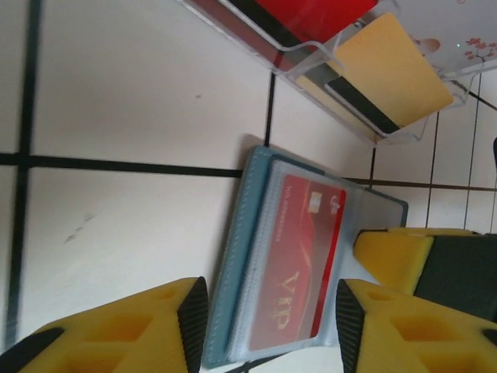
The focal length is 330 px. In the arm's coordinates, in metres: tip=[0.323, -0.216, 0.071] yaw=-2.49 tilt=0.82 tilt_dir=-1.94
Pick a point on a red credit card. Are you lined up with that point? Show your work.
Red credit card: at (288, 314)
Spot straight below the gripper: (172, 247)
Offset right in the image ≈ 0.056 m
Offset up in the image ≈ -0.043 m
Image right, in the arm's axes = (cos(yaw), sin(yaw)) = (cos(-2.49), sin(-2.49)) = (-0.795, -0.606)
Image up, in the arm's axes = (-sin(yaw), cos(yaw)) = (0.606, -0.795)
Move = offset right × image right + offset up × image up = 0.056 × (-0.795, -0.606) + (-0.043) × (0.606, -0.795) = (-0.071, 0.000) m
New position = tip + move = (0.323, -0.216) + (-0.071, 0.000) = (0.252, -0.216) m
Length of the move = √((-0.071)² + 0.000²) = 0.071 m
Lined up (within 0.02 m)? 0.071 ≥ 0.02, so no
